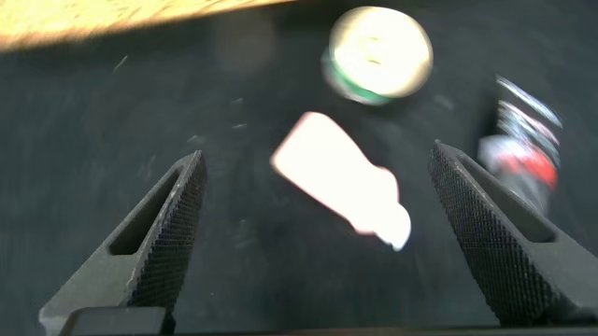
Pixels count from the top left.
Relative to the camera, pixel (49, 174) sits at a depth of 8in.
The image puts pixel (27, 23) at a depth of 8in.
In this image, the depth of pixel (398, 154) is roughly 10in.
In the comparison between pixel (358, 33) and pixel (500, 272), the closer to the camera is pixel (500, 272).
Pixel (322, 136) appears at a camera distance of 8in.
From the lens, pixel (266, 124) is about 9in away.
